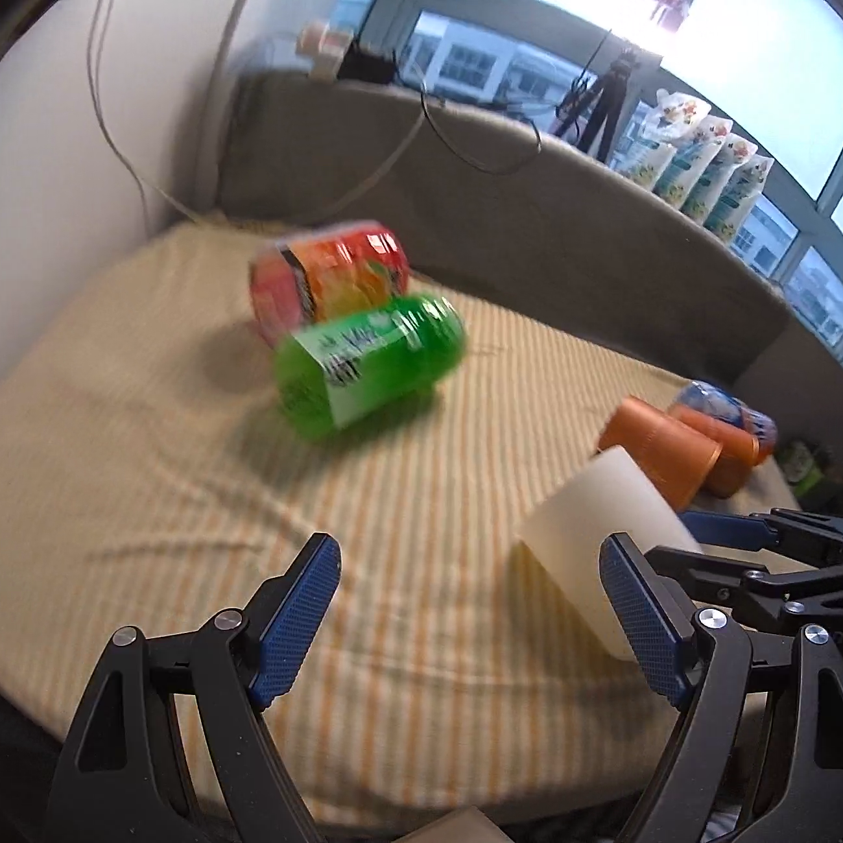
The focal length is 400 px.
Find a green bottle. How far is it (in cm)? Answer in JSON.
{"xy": [339, 370], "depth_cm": 19.0}
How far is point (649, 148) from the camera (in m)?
0.48
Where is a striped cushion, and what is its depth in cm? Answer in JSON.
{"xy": [137, 481], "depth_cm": 15.1}
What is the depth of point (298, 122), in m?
0.32
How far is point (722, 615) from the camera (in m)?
0.07
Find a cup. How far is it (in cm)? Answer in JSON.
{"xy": [677, 458], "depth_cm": 25.4}
